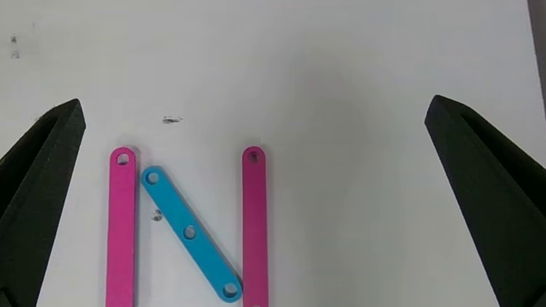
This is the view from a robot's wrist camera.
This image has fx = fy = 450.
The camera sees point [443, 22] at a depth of 38.3 cm.
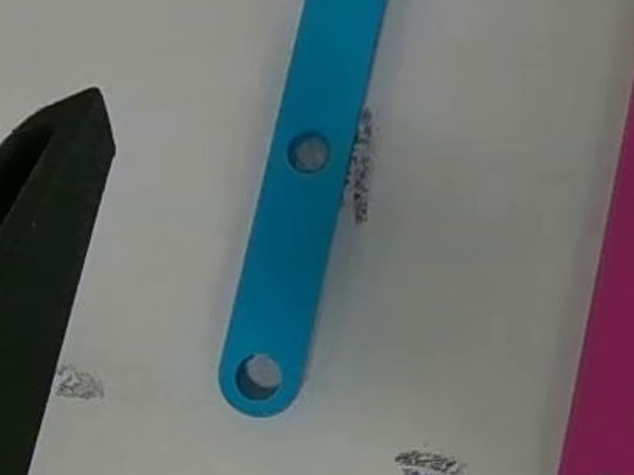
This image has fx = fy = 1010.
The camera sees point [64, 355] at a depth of 23.6 cm.
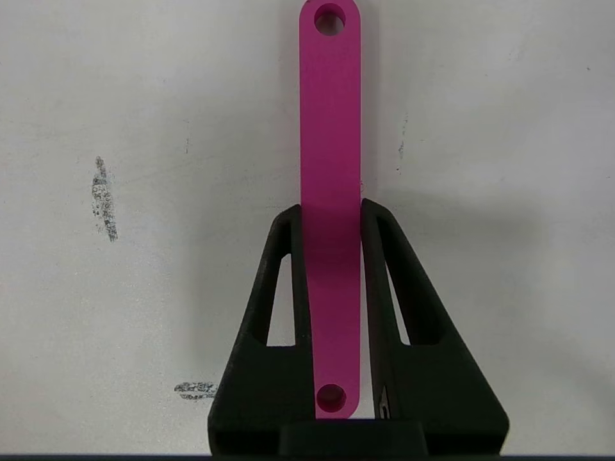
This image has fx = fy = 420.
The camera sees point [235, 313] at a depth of 13.4 cm.
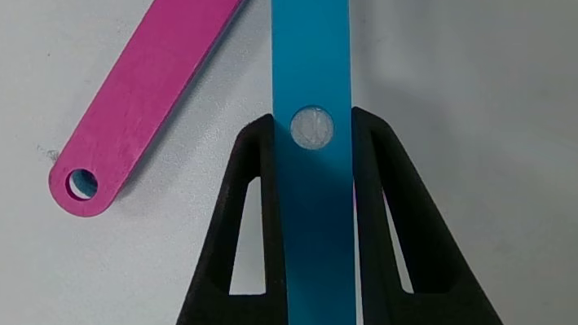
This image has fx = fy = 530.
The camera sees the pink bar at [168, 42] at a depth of 14.4 cm.
